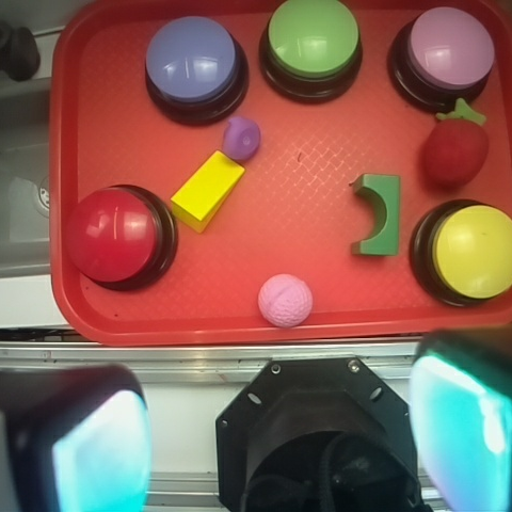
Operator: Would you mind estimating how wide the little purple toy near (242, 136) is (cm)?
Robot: Roughly 2.9 cm.
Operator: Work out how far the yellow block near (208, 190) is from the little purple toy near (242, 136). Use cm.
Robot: Roughly 5.2 cm.
